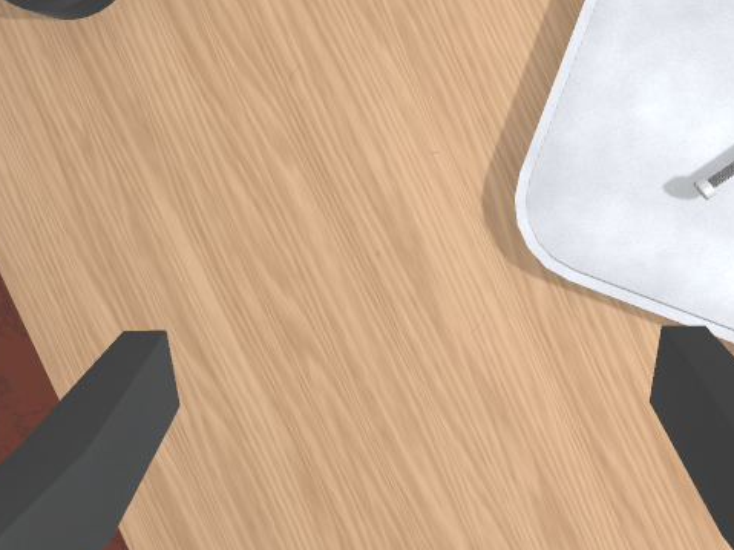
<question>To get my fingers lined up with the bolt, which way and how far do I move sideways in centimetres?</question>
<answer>13.0 right</answer>
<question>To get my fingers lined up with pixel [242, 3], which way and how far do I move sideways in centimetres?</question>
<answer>8.0 left</answer>
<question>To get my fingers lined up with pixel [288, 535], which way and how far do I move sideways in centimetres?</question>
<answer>6.3 left</answer>
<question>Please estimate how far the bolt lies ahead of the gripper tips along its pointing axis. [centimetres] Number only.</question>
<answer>17.7</answer>
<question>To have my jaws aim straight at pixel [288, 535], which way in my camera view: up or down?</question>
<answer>down</answer>
